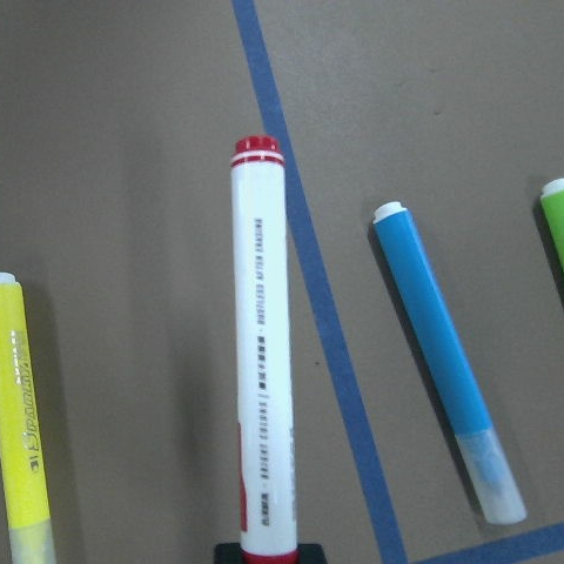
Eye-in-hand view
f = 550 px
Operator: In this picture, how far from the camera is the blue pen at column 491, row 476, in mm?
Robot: Around 208 mm.
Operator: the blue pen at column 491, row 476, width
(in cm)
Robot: Around 1.4 cm.
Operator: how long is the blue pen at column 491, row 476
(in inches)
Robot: Around 5.2 in.
